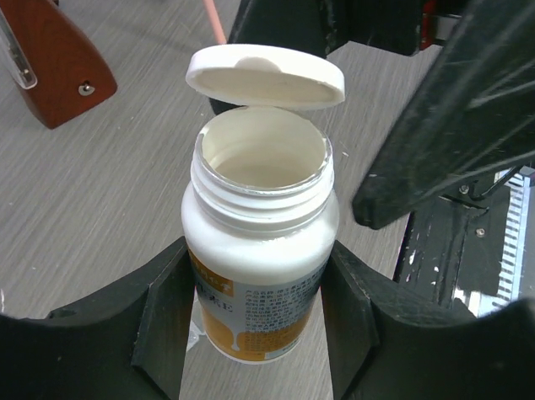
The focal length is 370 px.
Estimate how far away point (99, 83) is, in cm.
46.5
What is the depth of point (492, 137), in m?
0.097
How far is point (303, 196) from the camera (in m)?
0.090
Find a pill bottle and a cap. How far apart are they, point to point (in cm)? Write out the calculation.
Pill bottle: pixel (261, 208), depth: about 8.9 cm
Cap: pixel (245, 75), depth: about 8.1 cm
Offset across the image: about 3.0 cm
Depth offset = 8.9 - 8.1 = 0.8 cm
Distance = sqrt(offset across the image^2 + depth offset^2) = sqrt(3.0^2 + 0.8^2) = 3.1 cm
